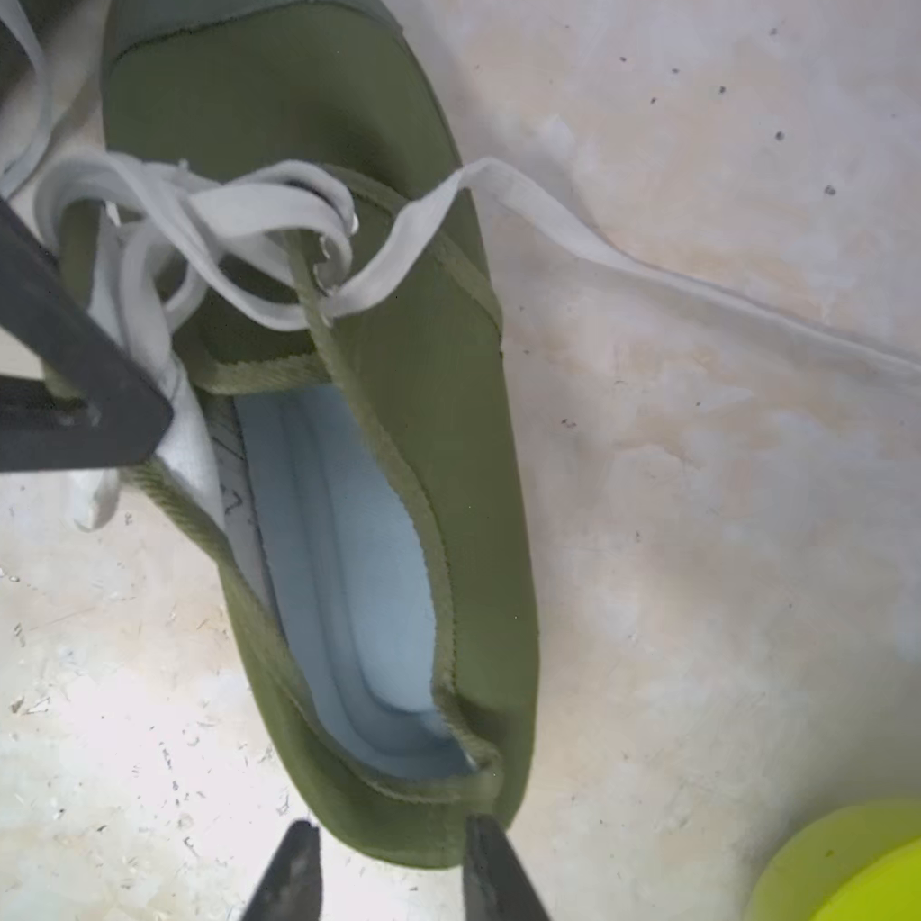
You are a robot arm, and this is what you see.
The lateral move that lines the hand up with the yellow-green cup is 15.0 centimeters to the right.
In the wrist view, the vertical jog that puts the tool tip in line with the yellow-green cup is 9.2 centimeters down.
In the gripper's forward direction, the gap from the tips to the yellow-green cup measures 4.6 centimeters.
